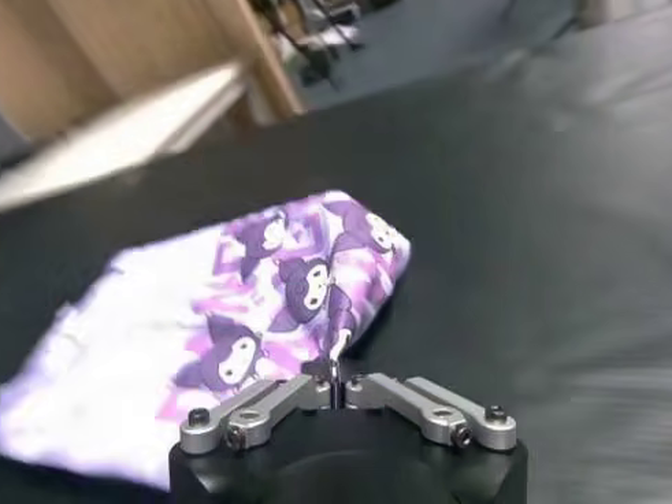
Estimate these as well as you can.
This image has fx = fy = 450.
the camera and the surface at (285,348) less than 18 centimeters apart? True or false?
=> false
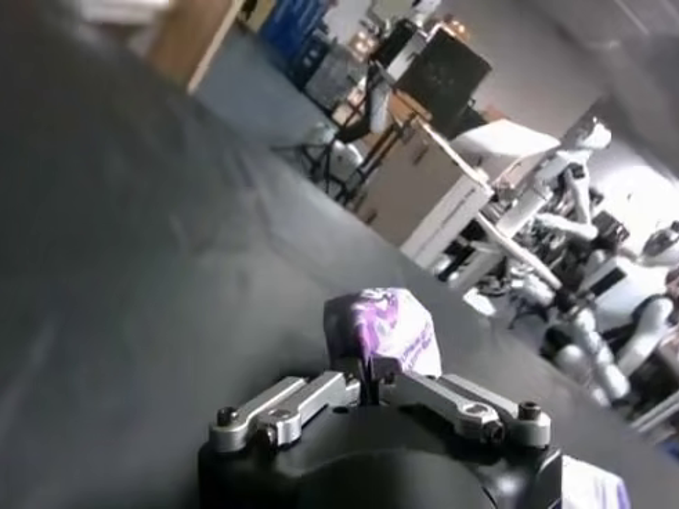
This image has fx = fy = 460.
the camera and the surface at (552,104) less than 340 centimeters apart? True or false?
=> false
